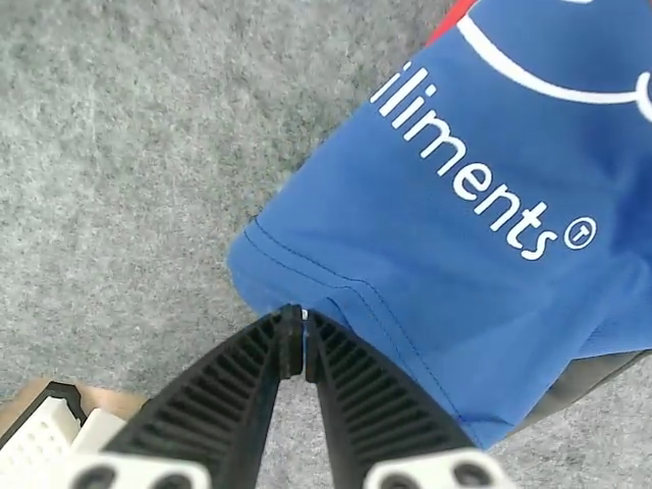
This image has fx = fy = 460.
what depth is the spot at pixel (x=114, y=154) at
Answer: Approx. 0.216 meters.
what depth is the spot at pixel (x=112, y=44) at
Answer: Approx. 0.200 meters.
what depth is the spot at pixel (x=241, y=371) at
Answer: Approx. 0.103 meters.
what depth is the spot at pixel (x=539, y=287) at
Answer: Approx. 0.175 meters.
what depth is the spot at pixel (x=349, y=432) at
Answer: Approx. 0.088 meters.
